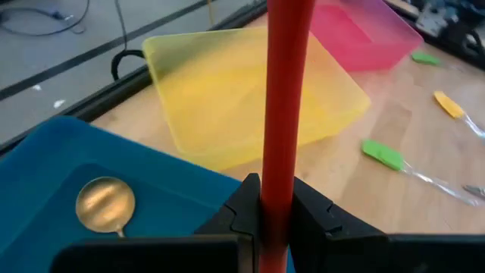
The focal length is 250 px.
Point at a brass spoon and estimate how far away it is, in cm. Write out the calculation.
Pixel: (105, 205)
Edges: (78, 195), (133, 214)
Apparent span = sqrt((133 - 78)**2 + (214 - 195)**2) = 58 px
Real span ~ 5.4 cm
Depth = focal length * real span / apparent span = 250 * 5.4 / 58 = 23.3 cm
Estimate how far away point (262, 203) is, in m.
0.078
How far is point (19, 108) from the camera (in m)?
1.299
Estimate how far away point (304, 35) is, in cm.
6.0
